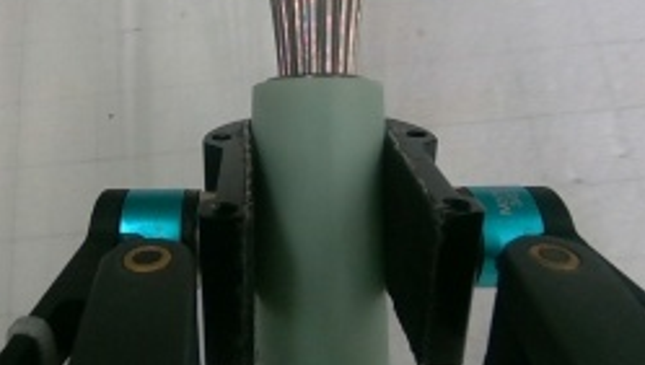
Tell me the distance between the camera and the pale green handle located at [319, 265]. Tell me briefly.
It's about 7.8 cm away.

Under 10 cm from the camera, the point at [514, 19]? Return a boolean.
False

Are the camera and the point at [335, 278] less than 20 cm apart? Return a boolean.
True

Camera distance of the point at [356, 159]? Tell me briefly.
Roughly 8.0 cm from the viewpoint.

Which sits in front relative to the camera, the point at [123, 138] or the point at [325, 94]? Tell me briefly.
The point at [325, 94] is closer.

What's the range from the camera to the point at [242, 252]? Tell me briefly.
The camera is 6.6 cm from the point at [242, 252].

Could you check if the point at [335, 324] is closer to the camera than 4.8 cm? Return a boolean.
False

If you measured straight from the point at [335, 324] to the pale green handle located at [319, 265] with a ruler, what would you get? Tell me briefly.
Approximately 0.8 cm.

